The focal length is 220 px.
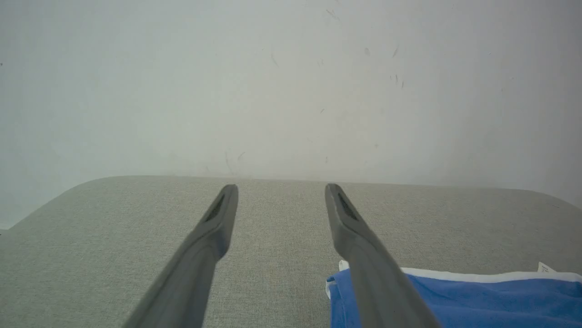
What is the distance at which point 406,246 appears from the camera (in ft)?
0.949

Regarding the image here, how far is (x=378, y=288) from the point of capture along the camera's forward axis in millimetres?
61

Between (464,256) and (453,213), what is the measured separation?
0.369 feet

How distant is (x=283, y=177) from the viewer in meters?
0.620

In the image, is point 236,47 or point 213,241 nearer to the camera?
point 213,241

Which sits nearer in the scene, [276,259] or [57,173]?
[276,259]

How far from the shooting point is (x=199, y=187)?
1.367 ft

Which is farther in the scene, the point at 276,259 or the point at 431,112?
the point at 431,112

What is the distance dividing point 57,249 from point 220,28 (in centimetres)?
46.7

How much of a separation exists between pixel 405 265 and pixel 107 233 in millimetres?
389

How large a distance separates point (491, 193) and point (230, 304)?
0.544 meters

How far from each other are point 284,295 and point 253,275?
0.040 m

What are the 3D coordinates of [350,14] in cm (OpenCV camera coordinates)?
(12.2, -32.4, 44.6)

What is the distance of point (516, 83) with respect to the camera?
0.505 m

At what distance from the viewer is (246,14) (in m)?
0.447

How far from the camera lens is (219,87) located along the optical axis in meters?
0.514

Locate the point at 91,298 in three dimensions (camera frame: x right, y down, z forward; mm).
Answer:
(-201, 126, 213)

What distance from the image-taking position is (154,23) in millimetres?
453

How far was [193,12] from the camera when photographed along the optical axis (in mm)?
445

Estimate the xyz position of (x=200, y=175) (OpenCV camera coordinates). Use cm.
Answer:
(-25.4, 0.6, 62.3)

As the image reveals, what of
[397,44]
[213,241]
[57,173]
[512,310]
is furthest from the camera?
[57,173]

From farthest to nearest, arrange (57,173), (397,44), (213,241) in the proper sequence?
(57,173)
(397,44)
(213,241)

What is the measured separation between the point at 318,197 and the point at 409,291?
342mm
